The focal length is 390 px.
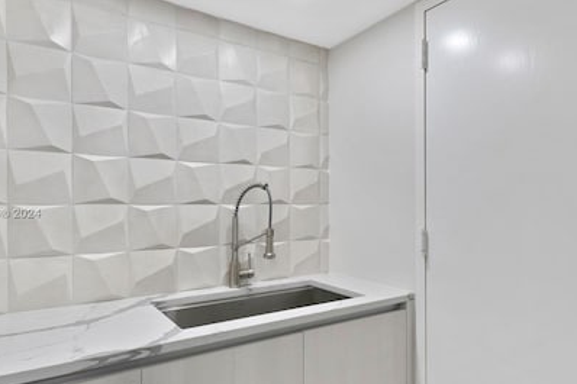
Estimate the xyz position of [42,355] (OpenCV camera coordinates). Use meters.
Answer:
(-0.65, 0.44, 1.07)

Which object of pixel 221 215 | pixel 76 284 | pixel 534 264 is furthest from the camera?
pixel 221 215

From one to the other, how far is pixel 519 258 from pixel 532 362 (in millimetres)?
355

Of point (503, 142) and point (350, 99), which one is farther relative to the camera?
point (350, 99)

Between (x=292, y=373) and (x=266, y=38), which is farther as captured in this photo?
(x=266, y=38)

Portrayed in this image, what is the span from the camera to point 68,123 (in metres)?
1.63

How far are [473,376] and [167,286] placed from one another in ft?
4.41

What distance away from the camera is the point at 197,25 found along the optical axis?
1.93 meters

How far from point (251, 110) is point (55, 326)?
1266mm

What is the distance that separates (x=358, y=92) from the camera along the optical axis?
2078 mm

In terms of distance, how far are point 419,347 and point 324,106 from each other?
1.40 metres

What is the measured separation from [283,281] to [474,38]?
4.66 feet

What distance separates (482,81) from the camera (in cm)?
144

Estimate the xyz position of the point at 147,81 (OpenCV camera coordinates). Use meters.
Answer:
(-0.61, -0.47, 1.78)

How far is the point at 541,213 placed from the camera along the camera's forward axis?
1231mm

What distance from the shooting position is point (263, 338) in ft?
4.42

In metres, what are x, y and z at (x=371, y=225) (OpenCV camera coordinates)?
(0.43, 0.18, 1.96)

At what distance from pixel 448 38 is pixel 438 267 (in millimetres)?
944

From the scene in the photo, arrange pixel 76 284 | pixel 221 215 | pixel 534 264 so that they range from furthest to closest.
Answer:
pixel 221 215 > pixel 76 284 > pixel 534 264

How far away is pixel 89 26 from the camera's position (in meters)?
1.69

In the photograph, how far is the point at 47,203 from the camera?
1.58 meters

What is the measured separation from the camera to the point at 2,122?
152cm
